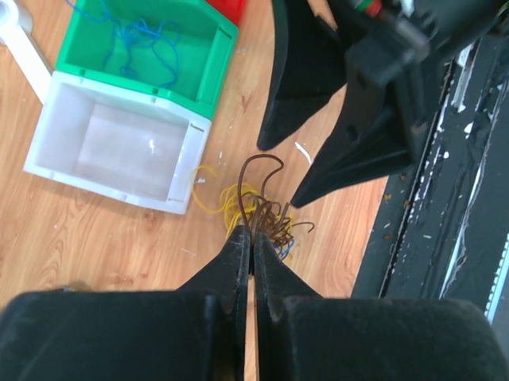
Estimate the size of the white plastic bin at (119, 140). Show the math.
Physical size ≈ 18.3 cm
Edge pixels: (39, 118), (196, 166)
Size in the image = √((196 − 39)² + (166 − 118)²) = 164 px
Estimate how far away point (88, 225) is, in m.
0.46
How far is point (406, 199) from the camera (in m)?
0.43
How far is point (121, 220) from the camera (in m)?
0.45
